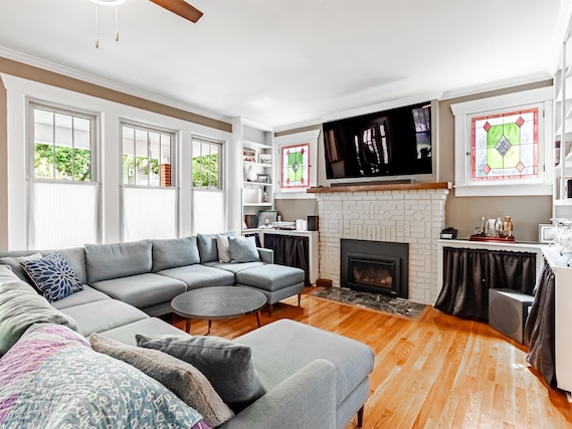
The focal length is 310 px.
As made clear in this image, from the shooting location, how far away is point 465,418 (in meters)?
1.85

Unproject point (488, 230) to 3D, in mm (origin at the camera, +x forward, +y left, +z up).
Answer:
(3595, -2328, -186)

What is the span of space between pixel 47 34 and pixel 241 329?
312 centimetres

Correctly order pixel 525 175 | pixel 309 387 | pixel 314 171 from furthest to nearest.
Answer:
pixel 314 171 > pixel 525 175 > pixel 309 387

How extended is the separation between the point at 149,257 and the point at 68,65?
7.12 feet

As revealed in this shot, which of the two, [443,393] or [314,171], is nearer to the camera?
[443,393]

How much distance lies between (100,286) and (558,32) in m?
4.55

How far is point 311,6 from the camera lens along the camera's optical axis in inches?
85.4

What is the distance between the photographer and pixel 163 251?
12.0 feet

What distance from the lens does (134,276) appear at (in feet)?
10.8

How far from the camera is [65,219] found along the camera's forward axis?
3.25m

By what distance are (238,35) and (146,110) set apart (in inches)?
76.0

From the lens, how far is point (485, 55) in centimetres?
292

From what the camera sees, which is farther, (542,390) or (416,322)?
(416,322)

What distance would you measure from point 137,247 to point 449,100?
13.8ft

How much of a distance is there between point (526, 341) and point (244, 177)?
4.12m

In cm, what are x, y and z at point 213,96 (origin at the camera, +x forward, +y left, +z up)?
(398, 95, 154)

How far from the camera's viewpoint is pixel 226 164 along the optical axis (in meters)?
4.95

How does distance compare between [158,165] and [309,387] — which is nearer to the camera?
[309,387]

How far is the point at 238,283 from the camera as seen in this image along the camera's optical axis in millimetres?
3639

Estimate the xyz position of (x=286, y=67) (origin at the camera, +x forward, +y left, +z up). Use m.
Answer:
(3.14, 0.00, 1.50)

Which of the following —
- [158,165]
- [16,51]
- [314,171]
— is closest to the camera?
[16,51]

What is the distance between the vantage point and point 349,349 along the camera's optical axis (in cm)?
173
